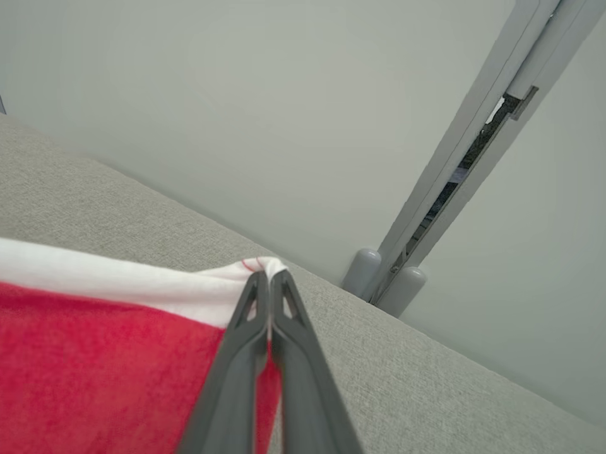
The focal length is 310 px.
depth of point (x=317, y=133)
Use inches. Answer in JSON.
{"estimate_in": 17.0}

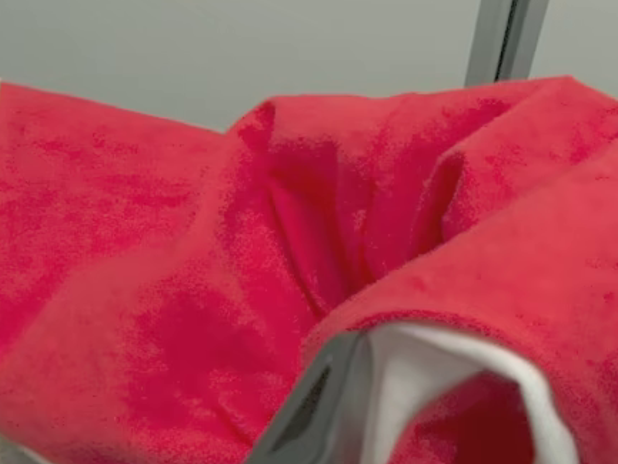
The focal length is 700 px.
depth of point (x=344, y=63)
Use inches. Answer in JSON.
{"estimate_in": 25.6}

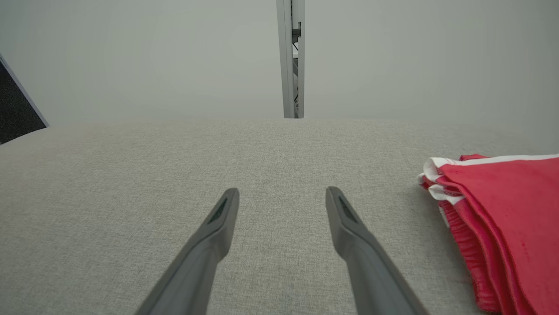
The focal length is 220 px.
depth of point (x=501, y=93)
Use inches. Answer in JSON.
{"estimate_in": 22.1}

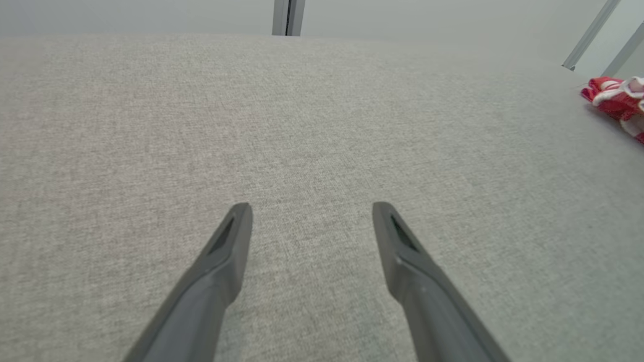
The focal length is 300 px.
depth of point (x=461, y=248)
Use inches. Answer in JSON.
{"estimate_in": 5.9}

